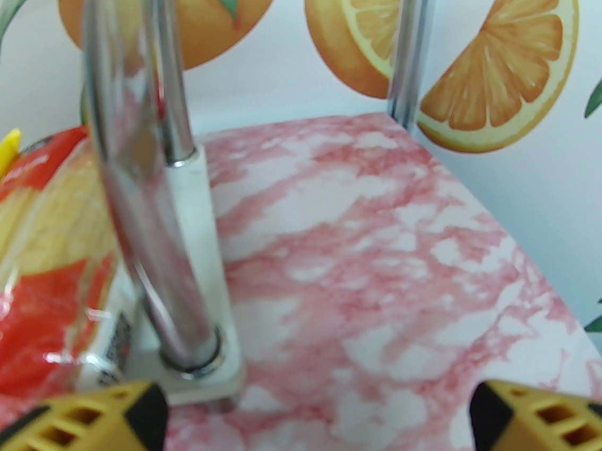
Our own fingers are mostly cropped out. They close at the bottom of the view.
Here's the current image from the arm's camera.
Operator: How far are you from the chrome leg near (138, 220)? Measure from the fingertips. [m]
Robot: 0.071 m.
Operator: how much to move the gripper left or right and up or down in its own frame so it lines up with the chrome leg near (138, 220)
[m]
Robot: Left 0.045 m / up 0.054 m.
